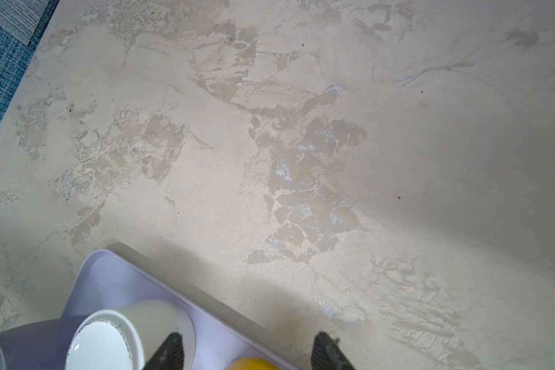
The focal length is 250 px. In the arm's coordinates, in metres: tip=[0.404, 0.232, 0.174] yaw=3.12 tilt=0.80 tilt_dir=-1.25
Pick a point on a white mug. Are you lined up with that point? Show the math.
White mug: at (118, 338)
Spot straight below the gripper: (299, 310)
Gap right in the picture ≈ -0.131 m
Gap up in the picture ≈ -0.015 m
Picture right, in the arm's axes = (cos(yaw), sin(yaw)) = (cos(3.12), sin(3.12)) = (-1.000, 0.022)
Picture up, in the arm's axes = (-sin(yaw), cos(yaw)) = (-0.022, -1.000)
Move = gap right · picture right + gap up · picture up = -0.131 · (-1.000, 0.022) + (-0.015) · (-0.022, -1.000) = (0.131, 0.012) m
New position = tip + move = (0.404, 0.232) + (0.131, 0.012) = (0.535, 0.244) m
Distance to move = √(0.131² + 0.012²) = 0.132 m
Lined up (within 0.02 m)? 0.132 ≥ 0.02, so no
